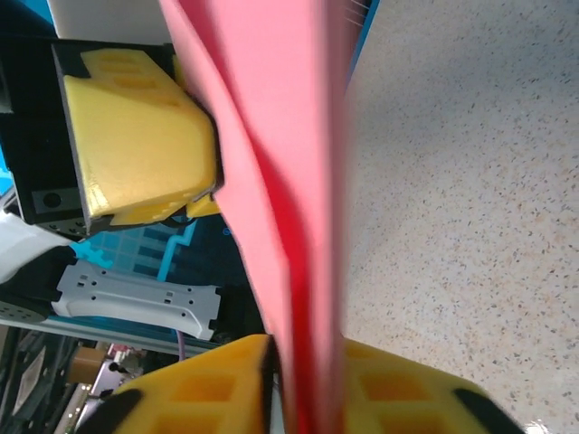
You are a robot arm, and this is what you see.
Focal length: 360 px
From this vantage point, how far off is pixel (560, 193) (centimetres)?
24.1 centimetres

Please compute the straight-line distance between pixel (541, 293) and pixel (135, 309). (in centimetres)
41.5 centimetres

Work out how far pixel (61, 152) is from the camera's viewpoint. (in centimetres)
13.0 centimetres

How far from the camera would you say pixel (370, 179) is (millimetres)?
508 millimetres

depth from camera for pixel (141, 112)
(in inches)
3.0 inches

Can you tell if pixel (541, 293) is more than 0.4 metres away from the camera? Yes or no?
No

